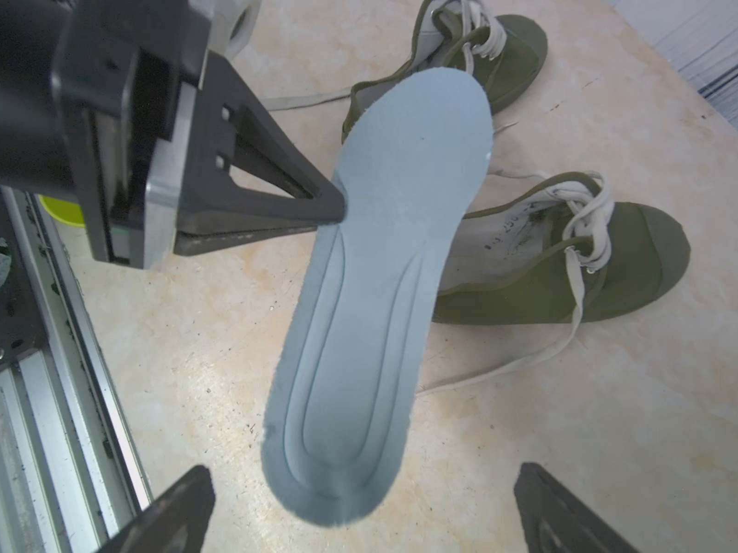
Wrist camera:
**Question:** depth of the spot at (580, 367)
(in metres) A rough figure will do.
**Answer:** 0.28 metres or so.

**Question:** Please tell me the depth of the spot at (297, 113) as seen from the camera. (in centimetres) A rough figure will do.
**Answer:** It's 37 centimetres away.

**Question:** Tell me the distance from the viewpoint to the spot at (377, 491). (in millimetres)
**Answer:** Close to 117 millimetres.

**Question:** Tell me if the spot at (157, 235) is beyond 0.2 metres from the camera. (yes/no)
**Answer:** No.

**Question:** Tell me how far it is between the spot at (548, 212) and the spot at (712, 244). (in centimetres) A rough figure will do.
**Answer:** approx 20 centimetres

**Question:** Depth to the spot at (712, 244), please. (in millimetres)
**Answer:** Depth: 318 millimetres.

